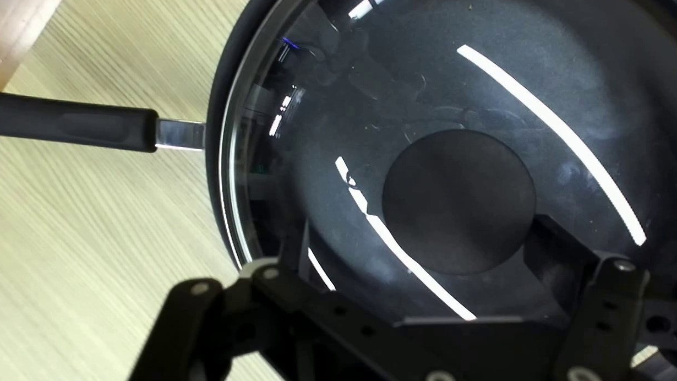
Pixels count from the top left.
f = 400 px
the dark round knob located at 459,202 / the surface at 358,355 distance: 4 inches
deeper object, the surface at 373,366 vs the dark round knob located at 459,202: The dark round knob located at 459,202
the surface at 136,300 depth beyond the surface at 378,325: 10 inches
